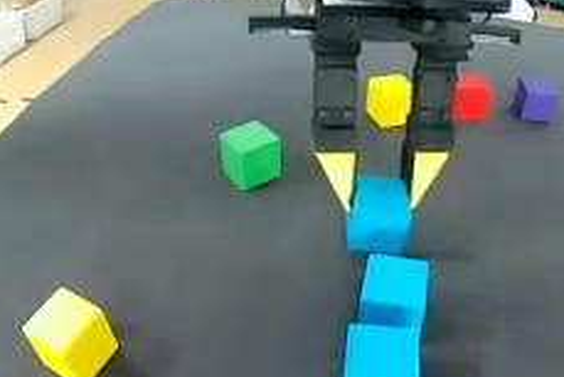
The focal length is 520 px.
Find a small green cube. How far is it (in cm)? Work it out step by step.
Location: (252, 149)
Edges: (242, 127), (262, 182)
Apparent size = sqrt((262 - 242)^2 + (182 - 127)^2) = 59 px
Real size ≈ 3.9 cm
Depth = focal length * real size / apparent size = 520 * 3.9 / 59 = 34.4 cm
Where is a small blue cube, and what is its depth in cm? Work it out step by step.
Location: (378, 356)
Edges: (346, 370), (419, 376)
Apparent size = sqrt((419 - 346)^2 + (376 - 370)^2) = 73 px
Real size ≈ 3.0 cm
Depth = focal length * real size / apparent size = 520 * 3.0 / 73 = 21.4 cm
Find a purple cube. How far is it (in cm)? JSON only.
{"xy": [538, 99], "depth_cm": 42.0}
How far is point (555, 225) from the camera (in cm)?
32.9
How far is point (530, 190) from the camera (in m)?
0.355
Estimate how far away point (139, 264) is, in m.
0.279
